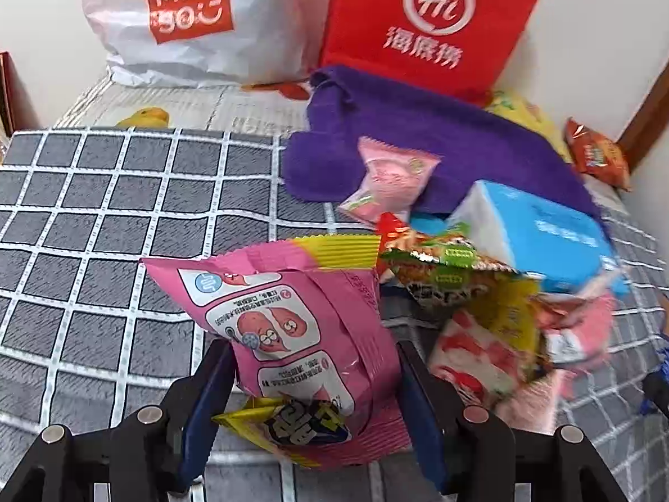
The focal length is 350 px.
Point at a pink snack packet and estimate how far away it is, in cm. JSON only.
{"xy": [306, 334], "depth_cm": 9.1}
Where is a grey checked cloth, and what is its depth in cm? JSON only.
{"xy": [50, 326], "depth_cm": 15.6}
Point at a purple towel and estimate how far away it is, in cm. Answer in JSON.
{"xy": [478, 144], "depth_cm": 37.8}
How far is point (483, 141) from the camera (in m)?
0.385
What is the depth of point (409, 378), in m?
0.090
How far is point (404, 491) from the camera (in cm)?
14.0
